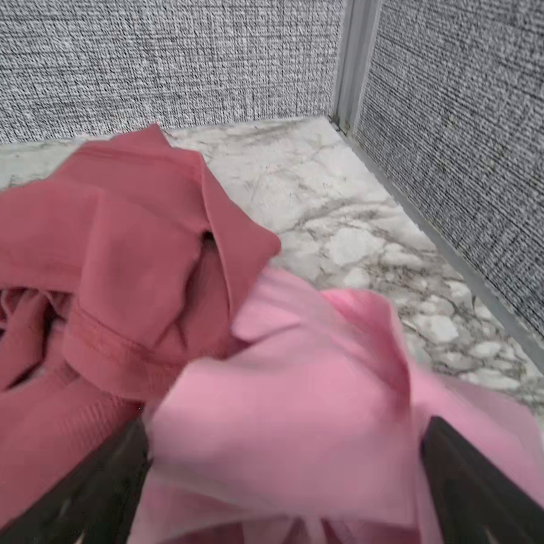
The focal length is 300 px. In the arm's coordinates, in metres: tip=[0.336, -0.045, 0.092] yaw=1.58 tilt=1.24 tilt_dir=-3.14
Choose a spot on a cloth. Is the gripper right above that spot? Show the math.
Cloth: at (86, 282)
Going straight down, the gripper lands at: (279, 493)
Offset right in the image ~ -0.080 m
Offset up in the image ~ 0.050 m
Image right, in the arm's axes = (cos(yaw), sin(yaw)) = (cos(1.58), sin(1.58)) = (-0.009, 1.000)
Image up, in the arm's axes = (-sin(yaw), cos(yaw)) = (-1.000, -0.009)
Move = offset right * image right + offset up * image up = -0.080 * (-0.009, 1.000) + 0.050 * (-1.000, -0.009) = (-0.049, -0.080) m
New position = tip + move = (0.336, -0.045) + (-0.049, -0.080) = (0.287, -0.125) m
Length of the move = sqrt((-0.049)**2 + (-0.080)**2) = 0.094 m
Lined up (within 0.02 m)? 0.094 >= 0.02, so no
